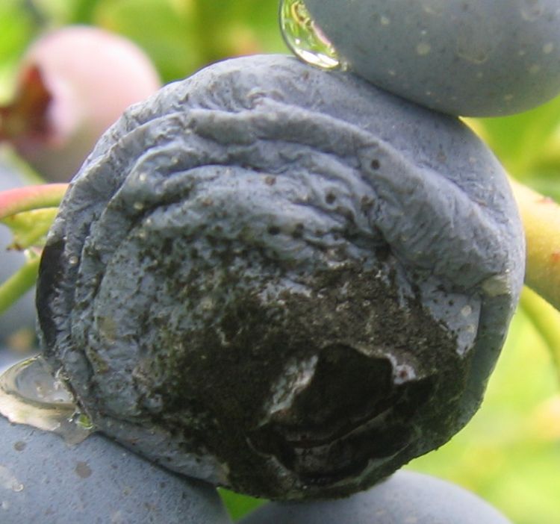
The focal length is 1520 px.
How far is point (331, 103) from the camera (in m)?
0.05
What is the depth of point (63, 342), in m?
0.05
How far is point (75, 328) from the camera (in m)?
0.05
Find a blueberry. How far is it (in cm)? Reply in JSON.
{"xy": [280, 279], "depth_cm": 4.6}
